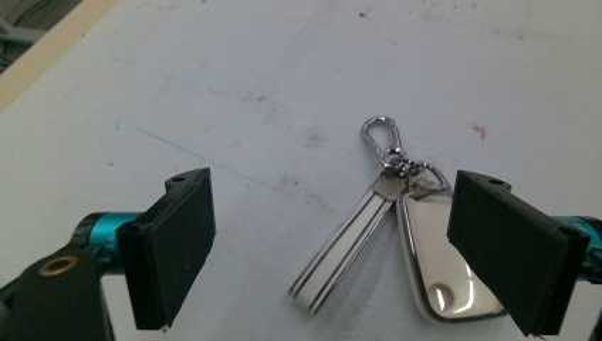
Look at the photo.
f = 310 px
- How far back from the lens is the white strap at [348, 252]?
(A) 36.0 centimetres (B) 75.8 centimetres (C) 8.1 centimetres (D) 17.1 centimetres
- D
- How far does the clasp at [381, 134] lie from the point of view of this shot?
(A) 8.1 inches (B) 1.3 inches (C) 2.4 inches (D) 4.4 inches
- A
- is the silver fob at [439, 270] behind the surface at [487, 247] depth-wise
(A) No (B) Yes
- B
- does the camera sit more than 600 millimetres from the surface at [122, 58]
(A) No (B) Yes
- A
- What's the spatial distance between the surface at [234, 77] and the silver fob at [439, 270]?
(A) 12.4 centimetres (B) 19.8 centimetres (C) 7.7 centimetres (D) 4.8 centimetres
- B
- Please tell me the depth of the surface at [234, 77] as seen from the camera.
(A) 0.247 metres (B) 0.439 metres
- A
